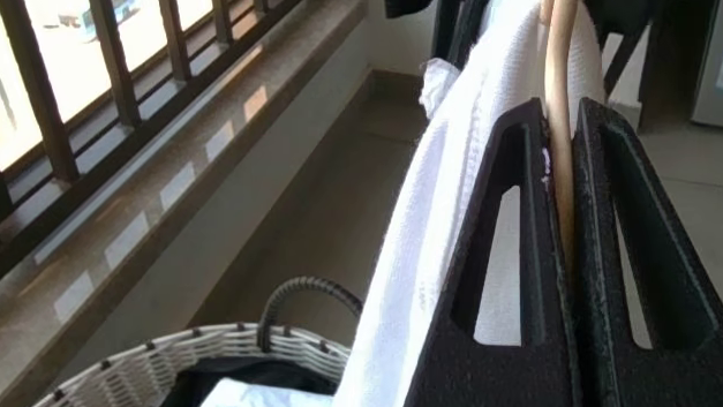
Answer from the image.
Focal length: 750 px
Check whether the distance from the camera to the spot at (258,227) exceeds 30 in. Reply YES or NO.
YES

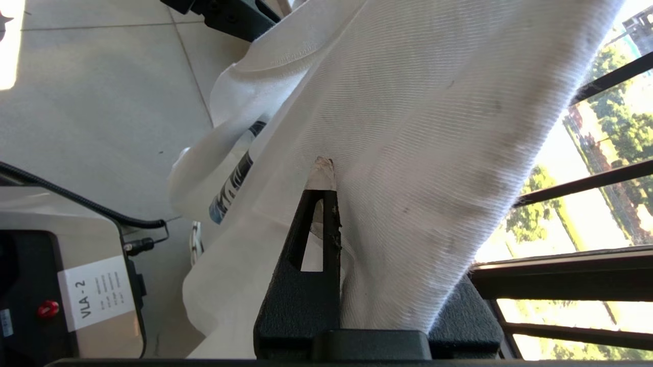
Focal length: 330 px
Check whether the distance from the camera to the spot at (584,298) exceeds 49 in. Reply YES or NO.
NO

